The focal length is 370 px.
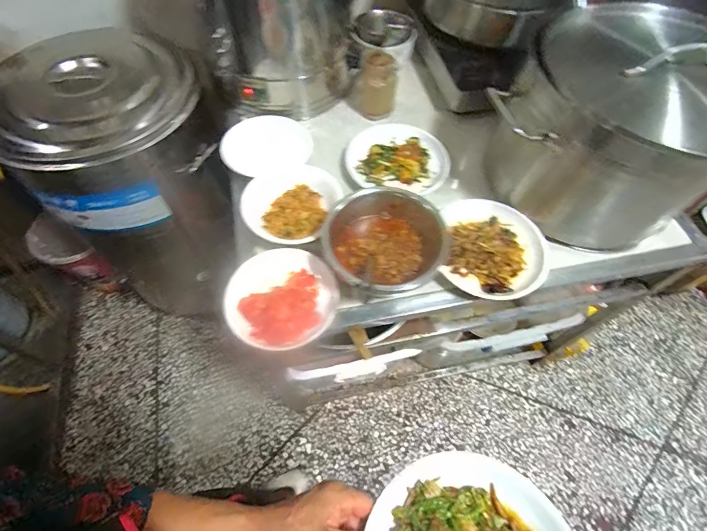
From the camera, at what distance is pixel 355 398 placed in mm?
1220

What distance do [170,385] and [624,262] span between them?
128.0 centimetres

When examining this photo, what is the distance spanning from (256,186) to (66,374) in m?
1.048

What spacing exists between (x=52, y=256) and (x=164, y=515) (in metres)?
1.129

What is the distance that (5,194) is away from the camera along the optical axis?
3.728 feet

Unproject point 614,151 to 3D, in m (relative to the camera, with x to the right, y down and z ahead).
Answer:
(0.379, -0.165, 0.537)

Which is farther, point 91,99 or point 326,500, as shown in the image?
point 91,99

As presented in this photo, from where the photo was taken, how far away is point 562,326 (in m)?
0.946

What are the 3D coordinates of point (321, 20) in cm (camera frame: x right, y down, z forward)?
(-6.6, -49.7, 75.4)

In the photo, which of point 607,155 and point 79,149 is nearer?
point 607,155

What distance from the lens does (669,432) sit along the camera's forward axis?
3.578 ft

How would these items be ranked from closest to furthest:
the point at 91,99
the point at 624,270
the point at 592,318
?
the point at 624,270 → the point at 91,99 → the point at 592,318

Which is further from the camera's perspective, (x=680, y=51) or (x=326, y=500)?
(x=680, y=51)

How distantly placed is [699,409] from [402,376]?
2.881ft

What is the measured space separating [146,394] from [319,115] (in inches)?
40.20

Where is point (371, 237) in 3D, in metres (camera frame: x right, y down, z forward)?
(0.031, -0.047, 0.632)

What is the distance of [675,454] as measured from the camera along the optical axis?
106.2cm

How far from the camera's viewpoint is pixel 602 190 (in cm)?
58.3

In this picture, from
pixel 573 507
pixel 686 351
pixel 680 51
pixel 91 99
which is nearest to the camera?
pixel 680 51

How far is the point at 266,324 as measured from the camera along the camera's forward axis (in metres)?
0.563

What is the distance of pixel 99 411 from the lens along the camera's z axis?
1.145 metres

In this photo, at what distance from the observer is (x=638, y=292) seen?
0.753m

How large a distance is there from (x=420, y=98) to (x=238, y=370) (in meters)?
0.994
